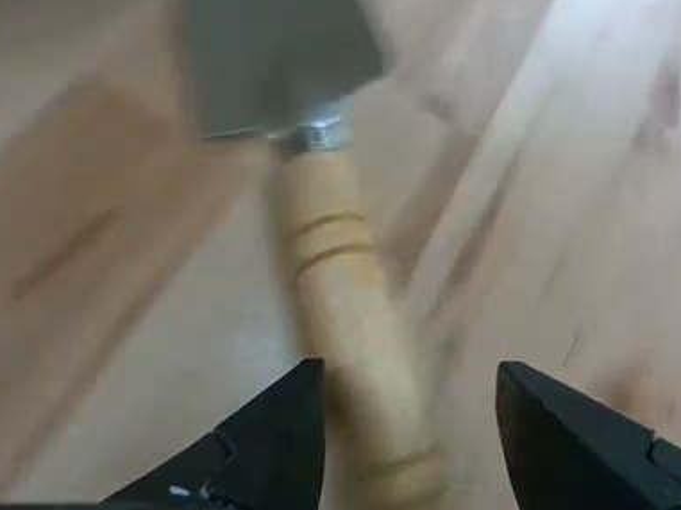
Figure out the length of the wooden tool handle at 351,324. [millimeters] 82mm
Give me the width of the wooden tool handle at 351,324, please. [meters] 0.020m
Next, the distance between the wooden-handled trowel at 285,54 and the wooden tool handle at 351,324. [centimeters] 7.7cm
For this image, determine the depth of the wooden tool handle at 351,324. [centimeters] 12.2cm
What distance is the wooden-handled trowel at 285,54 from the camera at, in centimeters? 15.1cm
